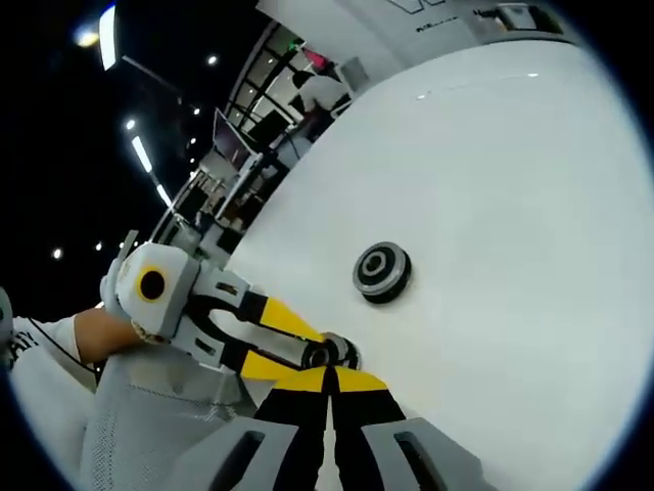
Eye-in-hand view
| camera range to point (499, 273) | 9.8 cm |
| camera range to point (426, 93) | 32.3 cm |
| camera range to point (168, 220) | 413.8 cm |
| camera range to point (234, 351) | 13.3 cm |
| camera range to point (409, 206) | 18.6 cm |
